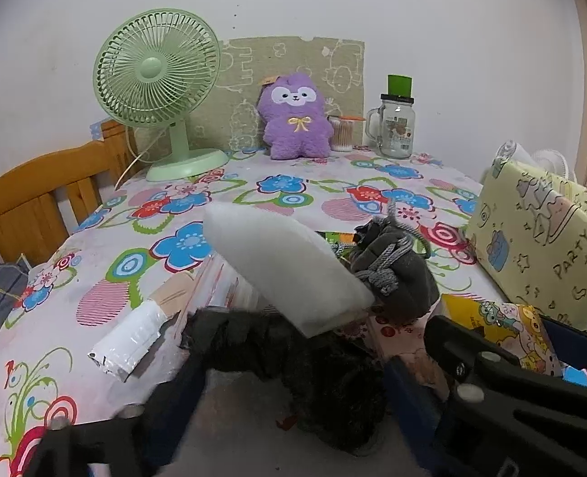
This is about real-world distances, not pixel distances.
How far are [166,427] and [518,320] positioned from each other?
0.158 meters

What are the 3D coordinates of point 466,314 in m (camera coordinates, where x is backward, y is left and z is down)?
(-0.108, -0.081, 0.032)

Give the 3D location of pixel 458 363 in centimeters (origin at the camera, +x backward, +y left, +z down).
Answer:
(-7.9, -5.9, 4.2)

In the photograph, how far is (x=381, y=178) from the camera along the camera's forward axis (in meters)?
0.432

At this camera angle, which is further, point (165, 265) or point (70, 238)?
point (70, 238)

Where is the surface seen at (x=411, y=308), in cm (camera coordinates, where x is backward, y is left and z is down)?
(-14.3, -6.7, 3.8)

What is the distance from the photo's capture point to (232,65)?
0.549m

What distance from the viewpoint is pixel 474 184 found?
44.8cm

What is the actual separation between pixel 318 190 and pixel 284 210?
8.0 cm

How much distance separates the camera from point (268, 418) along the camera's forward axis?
0.114m

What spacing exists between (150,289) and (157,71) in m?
0.347

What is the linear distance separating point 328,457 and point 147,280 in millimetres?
196

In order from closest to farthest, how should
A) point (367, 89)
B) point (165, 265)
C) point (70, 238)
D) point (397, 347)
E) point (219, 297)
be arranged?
point (397, 347) < point (219, 297) < point (165, 265) < point (70, 238) < point (367, 89)

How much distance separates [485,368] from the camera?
0.061 m

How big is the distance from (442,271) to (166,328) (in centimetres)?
22.2

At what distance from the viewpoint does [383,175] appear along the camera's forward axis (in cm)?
44.6

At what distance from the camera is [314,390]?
9.9cm

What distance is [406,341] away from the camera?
14.1 centimetres

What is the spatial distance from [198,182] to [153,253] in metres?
0.220

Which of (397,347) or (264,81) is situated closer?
(397,347)

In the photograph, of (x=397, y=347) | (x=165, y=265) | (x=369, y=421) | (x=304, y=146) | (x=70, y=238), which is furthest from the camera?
(x=304, y=146)

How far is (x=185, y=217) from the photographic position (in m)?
0.321

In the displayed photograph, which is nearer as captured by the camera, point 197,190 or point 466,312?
point 466,312
